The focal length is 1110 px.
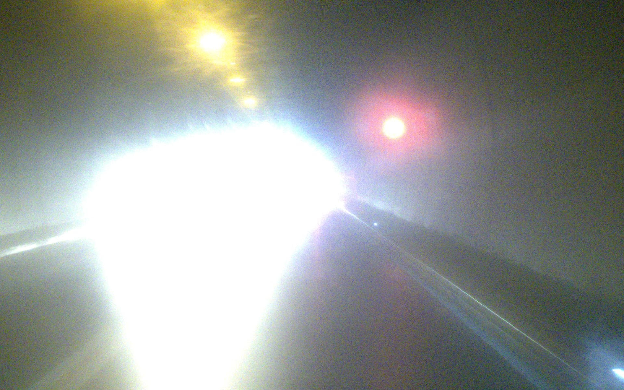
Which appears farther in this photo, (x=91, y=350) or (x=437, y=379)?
(x=91, y=350)

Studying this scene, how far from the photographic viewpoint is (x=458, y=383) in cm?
816

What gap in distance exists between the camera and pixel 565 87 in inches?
591

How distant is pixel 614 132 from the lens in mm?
12757

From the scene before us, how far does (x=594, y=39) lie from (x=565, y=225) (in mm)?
2771

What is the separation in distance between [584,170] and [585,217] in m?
0.65

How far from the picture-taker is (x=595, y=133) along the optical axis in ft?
44.0

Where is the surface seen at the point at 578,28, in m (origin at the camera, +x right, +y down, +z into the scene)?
(3.30, -1.98, 13.66)

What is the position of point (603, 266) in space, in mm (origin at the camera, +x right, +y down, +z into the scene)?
(3337, 852, 12670)

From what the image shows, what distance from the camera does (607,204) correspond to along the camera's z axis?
41.2 ft

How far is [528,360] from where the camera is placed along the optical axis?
360 inches

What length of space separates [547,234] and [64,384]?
9598 millimetres

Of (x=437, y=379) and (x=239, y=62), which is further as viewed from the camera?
(x=239, y=62)

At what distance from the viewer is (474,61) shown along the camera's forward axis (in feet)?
71.7

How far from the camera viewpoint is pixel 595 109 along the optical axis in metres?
13.5

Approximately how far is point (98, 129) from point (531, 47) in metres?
20.9

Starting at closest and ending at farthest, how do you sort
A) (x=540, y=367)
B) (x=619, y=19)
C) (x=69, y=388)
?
(x=69, y=388), (x=540, y=367), (x=619, y=19)

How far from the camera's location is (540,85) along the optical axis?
1641 cm

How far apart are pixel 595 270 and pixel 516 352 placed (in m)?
3.57

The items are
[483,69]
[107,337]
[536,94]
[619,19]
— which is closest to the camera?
[107,337]

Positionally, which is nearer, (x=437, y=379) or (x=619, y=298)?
(x=437, y=379)

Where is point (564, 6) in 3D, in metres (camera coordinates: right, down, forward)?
(3.22, -2.32, 14.10)

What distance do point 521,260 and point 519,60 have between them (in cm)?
315
